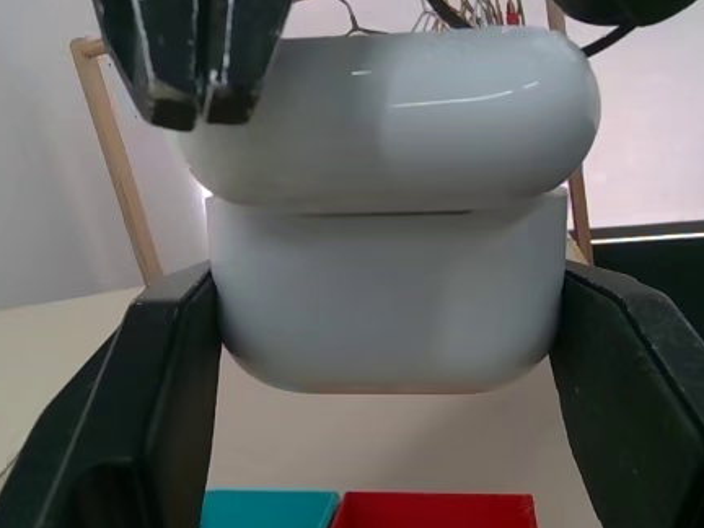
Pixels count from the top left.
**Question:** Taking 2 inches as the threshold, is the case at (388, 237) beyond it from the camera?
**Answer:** yes

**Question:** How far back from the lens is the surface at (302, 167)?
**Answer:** It's roughly 2.9 inches from the lens.

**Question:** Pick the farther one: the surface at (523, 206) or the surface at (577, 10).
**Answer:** the surface at (577, 10)

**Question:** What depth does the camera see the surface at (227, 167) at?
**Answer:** The depth is 2.9 inches.

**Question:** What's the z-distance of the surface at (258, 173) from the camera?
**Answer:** 2.9 inches, roughly.

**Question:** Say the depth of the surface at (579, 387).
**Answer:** It's 3.4 inches away.

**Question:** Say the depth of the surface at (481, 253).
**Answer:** About 3.3 inches from the camera.

